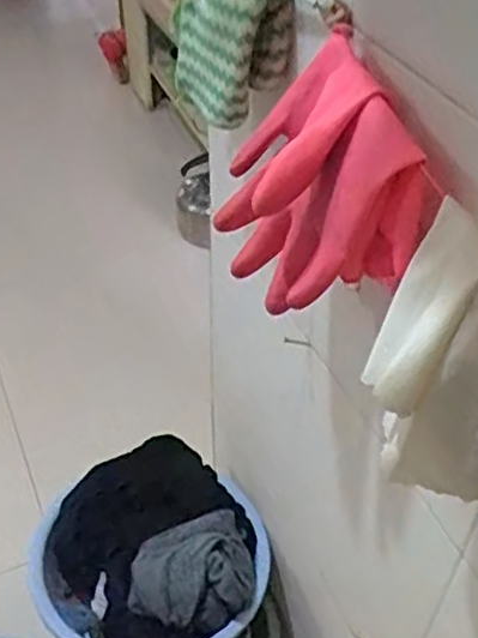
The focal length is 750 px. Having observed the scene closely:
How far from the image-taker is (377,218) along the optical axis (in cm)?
48.6

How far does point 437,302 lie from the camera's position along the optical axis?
0.399 meters

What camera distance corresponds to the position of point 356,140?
18.33 inches

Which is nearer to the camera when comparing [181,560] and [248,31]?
[248,31]

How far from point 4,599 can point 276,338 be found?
760 mm

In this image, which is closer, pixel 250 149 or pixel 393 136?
pixel 393 136

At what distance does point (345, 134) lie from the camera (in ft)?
1.544

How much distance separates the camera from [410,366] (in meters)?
0.403

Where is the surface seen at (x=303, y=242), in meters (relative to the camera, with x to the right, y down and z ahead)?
(0.046, -0.054, 0.525)

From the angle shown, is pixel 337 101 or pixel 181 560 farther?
pixel 181 560

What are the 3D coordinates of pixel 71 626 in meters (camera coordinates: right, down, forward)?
(-0.217, 0.398, 0.988)

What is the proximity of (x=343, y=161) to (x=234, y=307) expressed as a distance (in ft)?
1.910

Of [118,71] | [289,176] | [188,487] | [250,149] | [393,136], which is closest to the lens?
[393,136]

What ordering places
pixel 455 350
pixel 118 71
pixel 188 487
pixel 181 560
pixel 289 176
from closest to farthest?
pixel 455 350 < pixel 289 176 < pixel 181 560 < pixel 188 487 < pixel 118 71

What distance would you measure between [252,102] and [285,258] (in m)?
0.167

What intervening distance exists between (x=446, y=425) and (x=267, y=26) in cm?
33.9

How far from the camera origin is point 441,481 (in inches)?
16.71

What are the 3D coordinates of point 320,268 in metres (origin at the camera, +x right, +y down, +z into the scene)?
(0.056, -0.035, 0.507)

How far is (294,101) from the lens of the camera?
0.520 meters

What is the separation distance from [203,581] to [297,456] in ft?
0.773

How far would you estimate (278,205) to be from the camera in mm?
507

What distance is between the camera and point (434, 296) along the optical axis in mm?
403

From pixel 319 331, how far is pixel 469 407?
0.313 metres
